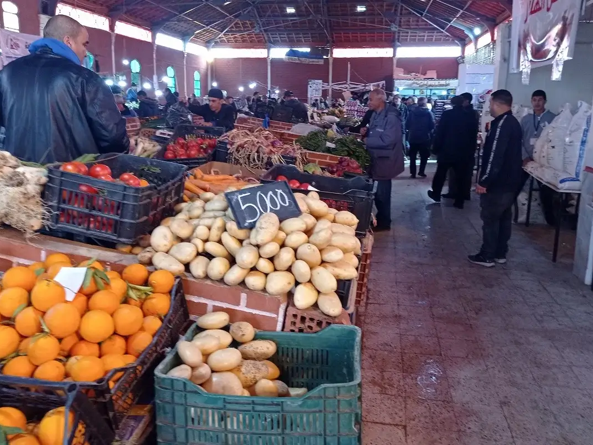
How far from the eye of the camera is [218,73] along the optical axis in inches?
1099

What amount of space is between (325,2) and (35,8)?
11.4 m

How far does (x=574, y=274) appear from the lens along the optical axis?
489 centimetres

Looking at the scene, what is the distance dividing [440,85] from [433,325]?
51.1 ft

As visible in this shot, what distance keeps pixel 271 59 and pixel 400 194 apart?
19910 mm

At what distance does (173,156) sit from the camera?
4.52 metres

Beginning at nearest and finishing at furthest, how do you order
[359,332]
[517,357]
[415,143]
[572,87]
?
1. [359,332]
2. [517,357]
3. [572,87]
4. [415,143]

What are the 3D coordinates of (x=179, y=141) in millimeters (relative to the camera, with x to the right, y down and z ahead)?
(-1141, -788, 4864)

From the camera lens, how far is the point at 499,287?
4.62 metres

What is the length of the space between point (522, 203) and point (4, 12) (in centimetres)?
1293

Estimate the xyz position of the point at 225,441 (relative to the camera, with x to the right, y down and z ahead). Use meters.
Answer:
(-0.24, 0.74, 1.68)

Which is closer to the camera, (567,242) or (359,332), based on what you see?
(359,332)

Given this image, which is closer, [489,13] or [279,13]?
[489,13]

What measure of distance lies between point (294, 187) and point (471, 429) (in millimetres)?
1839

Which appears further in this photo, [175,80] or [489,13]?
[175,80]

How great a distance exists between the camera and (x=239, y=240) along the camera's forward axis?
2382mm

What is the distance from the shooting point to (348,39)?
25629mm

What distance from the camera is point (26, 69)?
2908 millimetres

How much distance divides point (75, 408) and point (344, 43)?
2663cm

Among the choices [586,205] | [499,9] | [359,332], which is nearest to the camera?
[359,332]

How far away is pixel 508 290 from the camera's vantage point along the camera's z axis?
14.9 ft

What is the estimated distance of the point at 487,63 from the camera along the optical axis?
56.8 ft

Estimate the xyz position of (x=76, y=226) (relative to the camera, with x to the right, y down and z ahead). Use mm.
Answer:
(-1032, 17, 2347)
